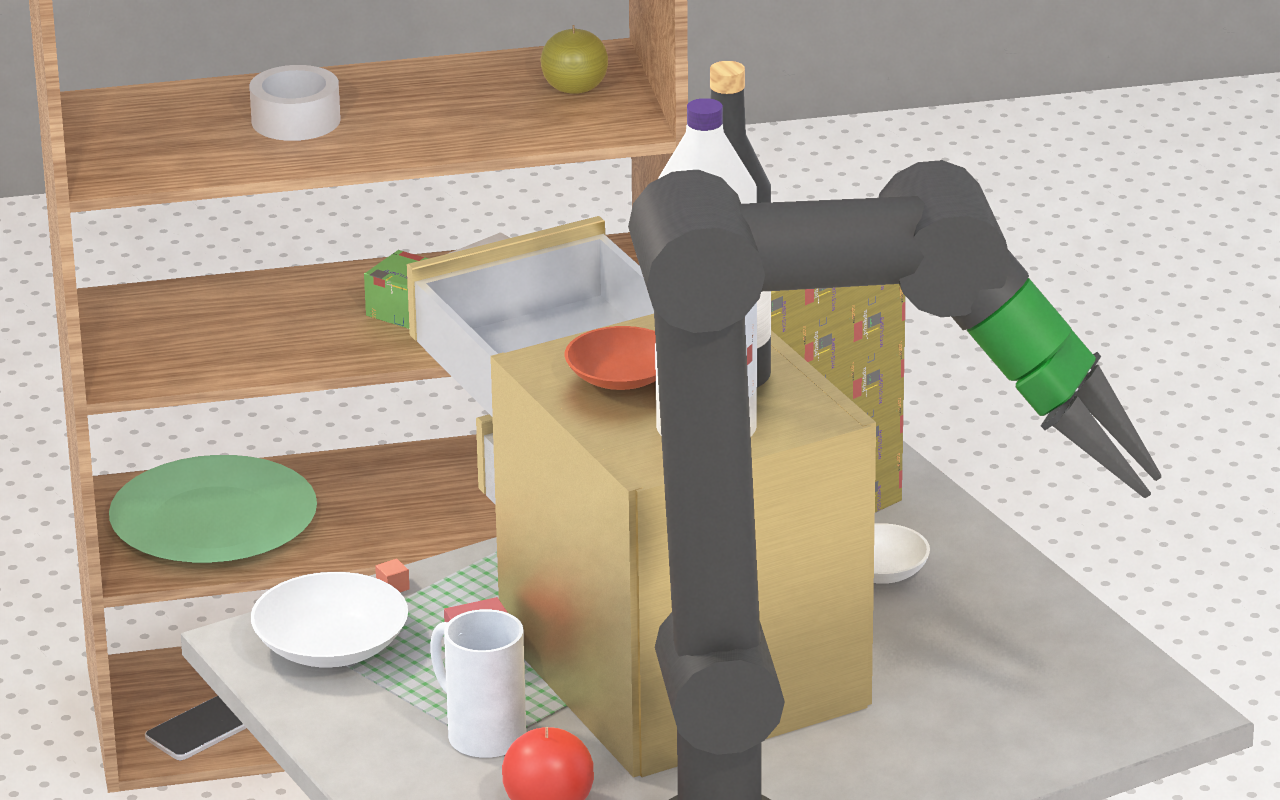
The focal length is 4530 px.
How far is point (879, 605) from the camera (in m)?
4.267
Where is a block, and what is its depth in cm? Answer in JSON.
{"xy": [394, 574], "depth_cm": 428.4}
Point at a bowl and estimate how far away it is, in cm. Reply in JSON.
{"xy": [614, 357], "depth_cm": 406.9}
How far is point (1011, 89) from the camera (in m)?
7.249
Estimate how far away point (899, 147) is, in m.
7.112
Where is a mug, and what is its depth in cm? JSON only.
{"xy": [482, 680], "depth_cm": 401.1}
